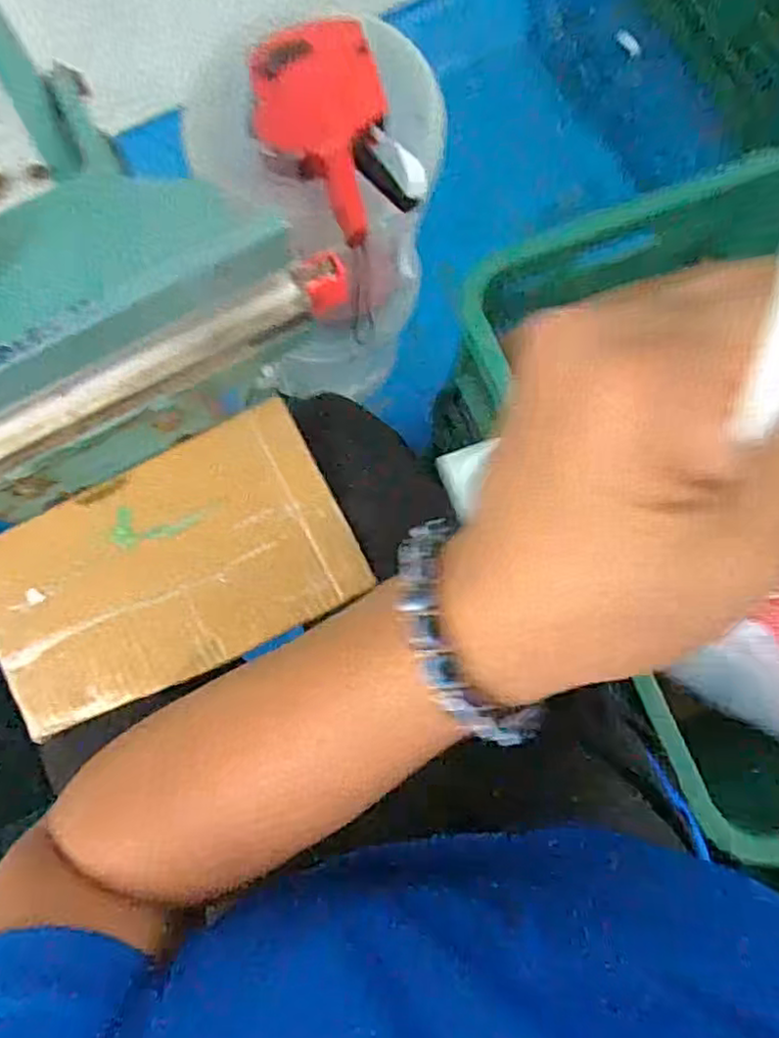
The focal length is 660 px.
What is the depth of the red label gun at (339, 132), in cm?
62.1
